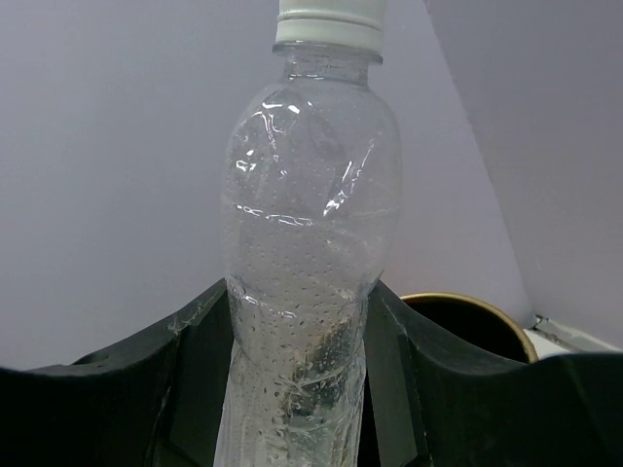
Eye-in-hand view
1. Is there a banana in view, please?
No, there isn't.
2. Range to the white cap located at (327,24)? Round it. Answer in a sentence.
Its depth is about 0.10 m.
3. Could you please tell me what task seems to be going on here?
Gripping a plastic bottle
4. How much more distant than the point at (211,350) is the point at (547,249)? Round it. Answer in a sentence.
The point at (547,249) is farther by 0.44 m.
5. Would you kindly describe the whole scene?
A clear plastic bottle with a white cap stands upright between the dark fingers of a gripper, with droplets visible on its walls. Behind it is a dark, round opening with a gold-coloured rim. The background is made up of plain, greyish surfaces.
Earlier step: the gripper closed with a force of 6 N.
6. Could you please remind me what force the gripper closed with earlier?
6 N
